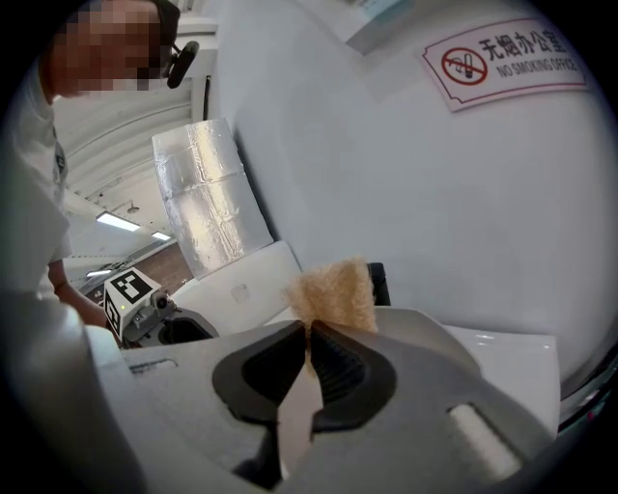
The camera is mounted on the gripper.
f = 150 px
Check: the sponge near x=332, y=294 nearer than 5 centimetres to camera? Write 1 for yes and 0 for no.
0

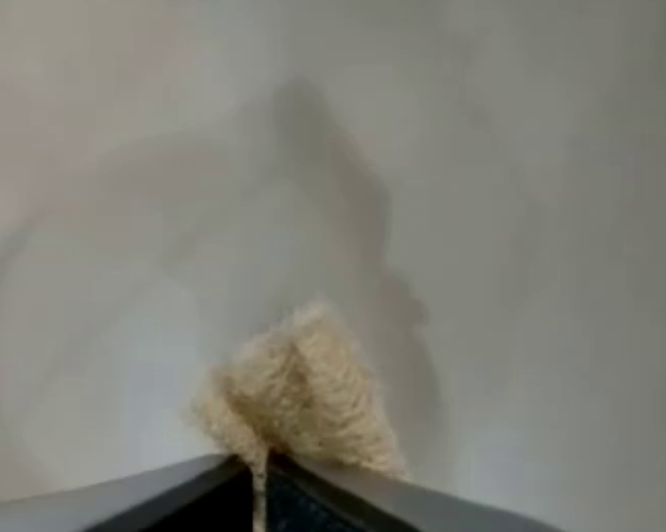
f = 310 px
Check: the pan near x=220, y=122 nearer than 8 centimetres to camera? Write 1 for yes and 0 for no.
0

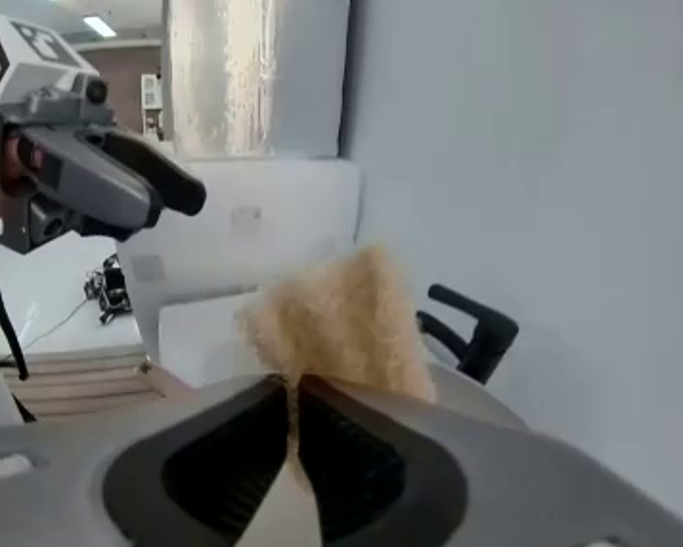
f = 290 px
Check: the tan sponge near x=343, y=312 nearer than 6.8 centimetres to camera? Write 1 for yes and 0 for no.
0

